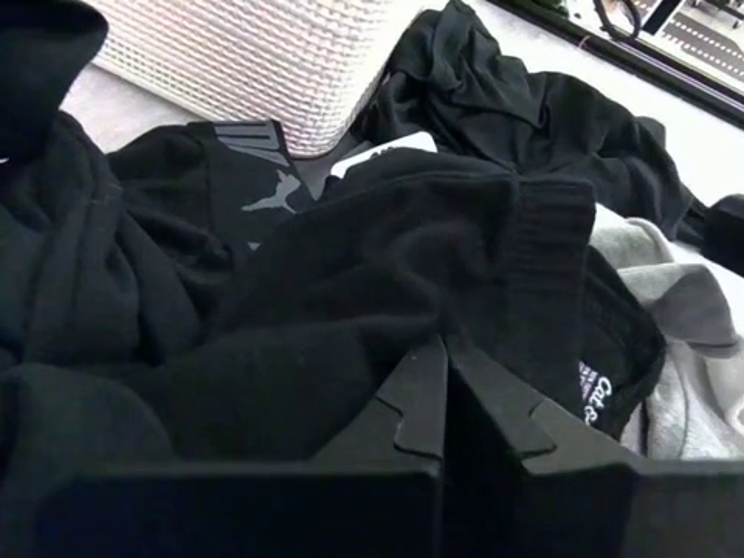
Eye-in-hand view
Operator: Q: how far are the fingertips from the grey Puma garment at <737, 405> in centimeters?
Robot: 12.4 cm
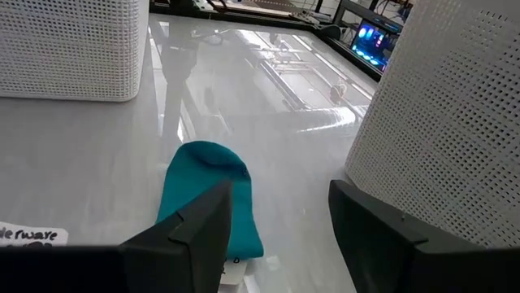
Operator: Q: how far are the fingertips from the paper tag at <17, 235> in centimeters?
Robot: 19.9 cm
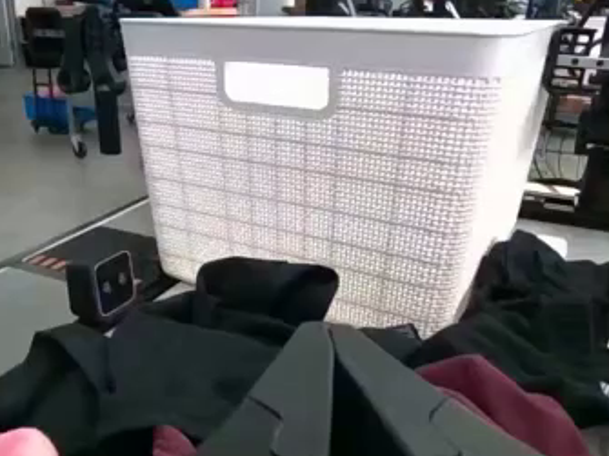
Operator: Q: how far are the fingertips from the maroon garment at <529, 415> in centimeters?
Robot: 12.0 cm
